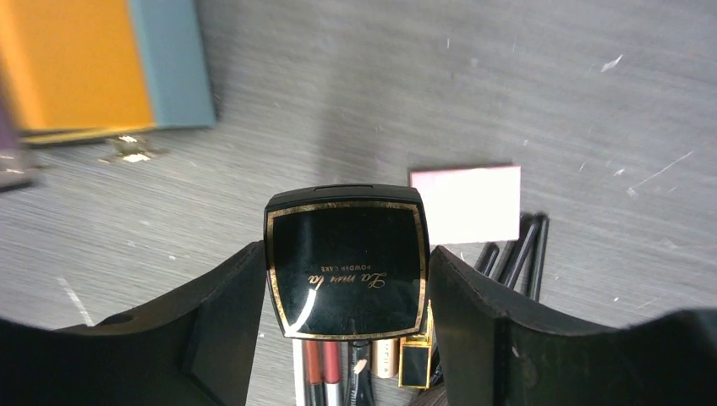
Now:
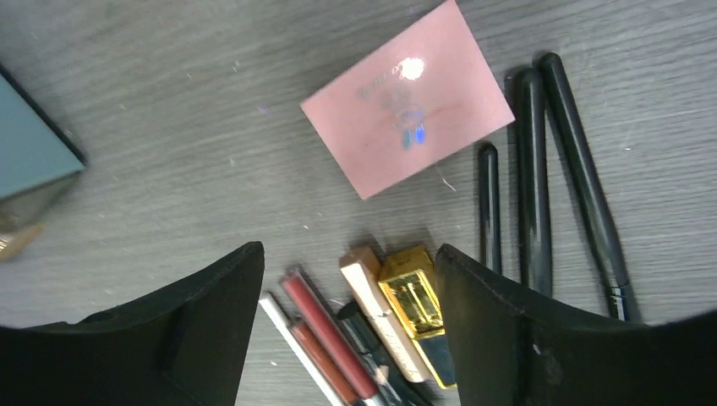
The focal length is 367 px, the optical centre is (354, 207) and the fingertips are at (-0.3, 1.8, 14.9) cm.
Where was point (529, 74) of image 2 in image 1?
[534, 220]
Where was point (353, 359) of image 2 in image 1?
[338, 350]
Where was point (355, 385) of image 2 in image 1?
[327, 370]
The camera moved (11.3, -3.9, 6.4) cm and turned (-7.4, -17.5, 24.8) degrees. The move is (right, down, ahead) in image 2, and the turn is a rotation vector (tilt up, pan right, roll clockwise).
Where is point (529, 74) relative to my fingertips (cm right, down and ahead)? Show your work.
Same point in image 1: (534, 220)
Lens distortion: small
With the camera's turn undone = (534, 220) rotated by (7.4, 17.5, -24.8) degrees = (679, 46)
Parallax in x = 679 - 529 = 150 px
Pixels from centre = 679 - 354 = 325 px
Depth = (focal length * move right - pixels from centre * move ahead) / parallax = (367 * 11.3 - 325 * 6.4) / 150 = (4147.1 - 2080) / 150 = 2067.1 / 150 = 13.8 cm
Right of the camera = (x - centre x) * depth / focal length = (529 - 354) * 13.8 / 367 = 6.6 cm
Down from the camera = (y - centre y) * depth / focal length = (74 - 207) * 13.8 / 367 = -5.0 cm
Offset = (right, down, depth) - fingertips = (6.6, -5.0, 13.8) - (-0.3, 1.8, 14.9) = (6.9, -6.8, -1.1) cm
Between the fingers? no
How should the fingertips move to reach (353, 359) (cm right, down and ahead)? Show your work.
Same point in image 1: (338, 350)
Lens distortion: small
With the camera's turn undone = (338, 350) rotated by (7.4, 17.5, -24.8) degrees = (501, 274)
Parallax in x = 501 - 353 = 148 px
Pixels from centre = 501 - 354 = 147 px
Depth = (focal length * move right - pixels from centre * move ahead) / parallax = (367 * 11.3 - 147 * 6.4) / 148 = (4147.1 - 940.8) / 148 = 3206.3 / 148 = 21.7 cm
Right of the camera = (x - centre x) * depth / focal length = (353 - 354) * 21.7 / 367 = -0.1 cm
Down from the camera = (y - centre y) * depth / focal length = (359 - 207) * 21.7 / 367 = 9.0 cm
Offset = (right, down, depth) - fingertips = (-0.1, 9.0, 21.7) - (-0.3, 1.8, 14.9) = (0.2, 7.2, 6.8) cm
Between the fingers? no
